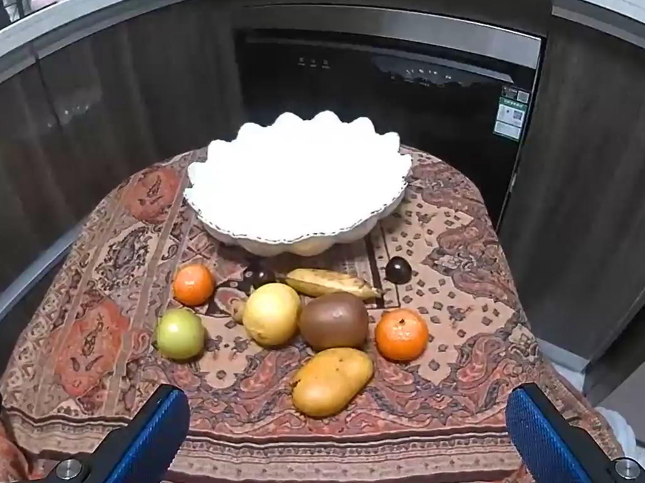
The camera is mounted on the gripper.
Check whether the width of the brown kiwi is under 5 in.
Yep
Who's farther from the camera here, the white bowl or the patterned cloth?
The white bowl, I'd say.
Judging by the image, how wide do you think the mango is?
1.9 in wide.
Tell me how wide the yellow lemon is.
Just about 2.1 in.
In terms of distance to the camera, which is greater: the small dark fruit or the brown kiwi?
The more distant is the small dark fruit.
